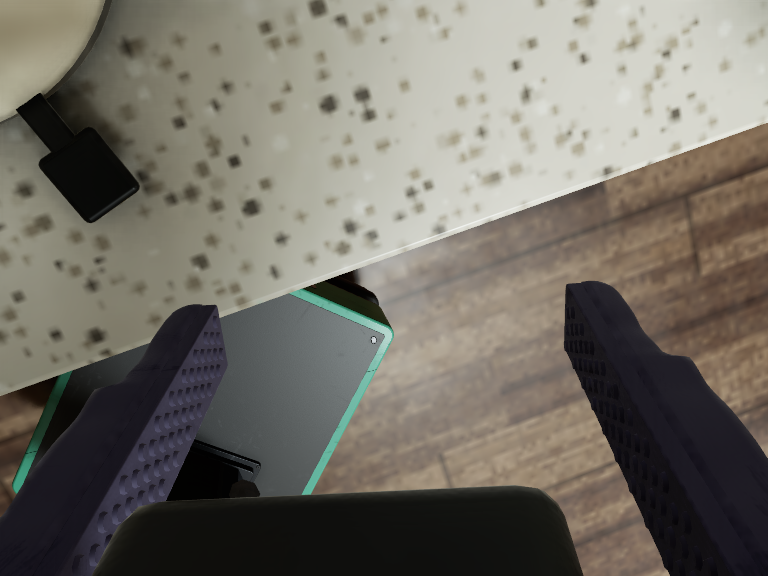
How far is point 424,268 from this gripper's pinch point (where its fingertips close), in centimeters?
108.4

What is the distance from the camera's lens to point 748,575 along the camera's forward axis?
0.266ft

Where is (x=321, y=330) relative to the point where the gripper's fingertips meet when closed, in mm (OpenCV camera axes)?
(-89, 51, 823)

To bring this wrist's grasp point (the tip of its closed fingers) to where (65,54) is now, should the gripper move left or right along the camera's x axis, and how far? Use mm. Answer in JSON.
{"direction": "left", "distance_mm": 114}

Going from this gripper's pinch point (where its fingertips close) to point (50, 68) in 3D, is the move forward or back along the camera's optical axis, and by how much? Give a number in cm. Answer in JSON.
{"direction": "forward", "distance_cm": 7.9}

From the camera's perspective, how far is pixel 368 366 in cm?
102.0

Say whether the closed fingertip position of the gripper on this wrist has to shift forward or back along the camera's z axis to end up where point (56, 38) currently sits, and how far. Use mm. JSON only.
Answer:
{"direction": "forward", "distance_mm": 66}

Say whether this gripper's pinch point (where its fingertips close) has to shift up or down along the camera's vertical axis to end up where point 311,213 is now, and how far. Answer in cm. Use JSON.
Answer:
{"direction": "up", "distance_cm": 4.2}

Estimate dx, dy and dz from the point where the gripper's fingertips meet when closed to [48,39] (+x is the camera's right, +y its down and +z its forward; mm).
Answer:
(-110, -89, 60)

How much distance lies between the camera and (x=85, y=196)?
0.894 feet

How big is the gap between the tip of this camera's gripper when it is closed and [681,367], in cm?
6.8

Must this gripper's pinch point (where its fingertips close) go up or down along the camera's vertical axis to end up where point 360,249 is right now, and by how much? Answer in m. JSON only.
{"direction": "up", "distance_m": 0.027}

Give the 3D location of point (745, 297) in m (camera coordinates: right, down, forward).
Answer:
(0.708, 0.019, 1.384)

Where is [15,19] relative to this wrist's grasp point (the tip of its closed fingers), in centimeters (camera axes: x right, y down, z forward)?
(-10.6, -8.5, 3.2)

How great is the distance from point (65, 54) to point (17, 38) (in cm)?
4.3

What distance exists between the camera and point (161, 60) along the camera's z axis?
0.939ft

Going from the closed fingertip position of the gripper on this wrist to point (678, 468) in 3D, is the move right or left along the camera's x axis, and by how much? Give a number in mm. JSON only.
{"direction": "right", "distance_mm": 39}

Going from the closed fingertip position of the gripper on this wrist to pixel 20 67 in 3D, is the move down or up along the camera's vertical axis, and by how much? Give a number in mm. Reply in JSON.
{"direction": "up", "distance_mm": 79}

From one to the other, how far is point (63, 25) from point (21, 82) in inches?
0.93
